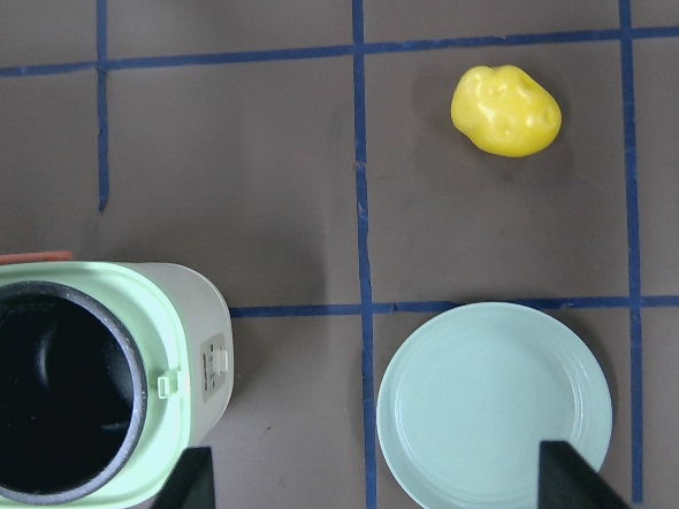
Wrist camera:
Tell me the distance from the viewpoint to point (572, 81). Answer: 0.480 metres
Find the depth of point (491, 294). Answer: 0.486 metres
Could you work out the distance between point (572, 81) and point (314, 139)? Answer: 0.238 metres
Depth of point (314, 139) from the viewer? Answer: 0.494 metres
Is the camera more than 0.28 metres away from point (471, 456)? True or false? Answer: True
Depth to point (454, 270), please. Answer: 0.488 metres
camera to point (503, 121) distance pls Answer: 0.441 metres
